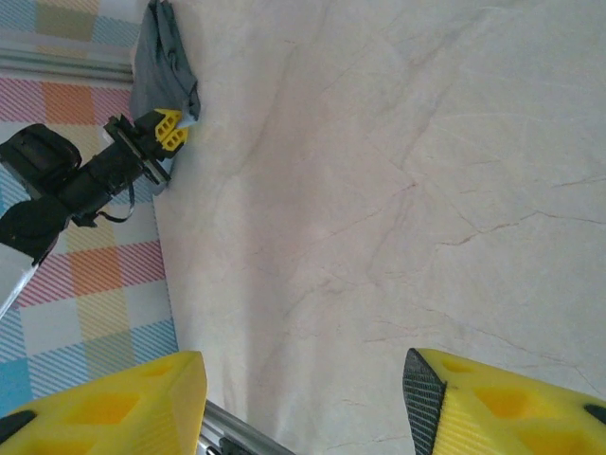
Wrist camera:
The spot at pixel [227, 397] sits 59 centimetres from the camera.
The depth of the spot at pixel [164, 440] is 7 centimetres.
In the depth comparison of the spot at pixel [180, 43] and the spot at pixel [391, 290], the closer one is the spot at pixel [391, 290].
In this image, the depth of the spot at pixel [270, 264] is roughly 43 centimetres.
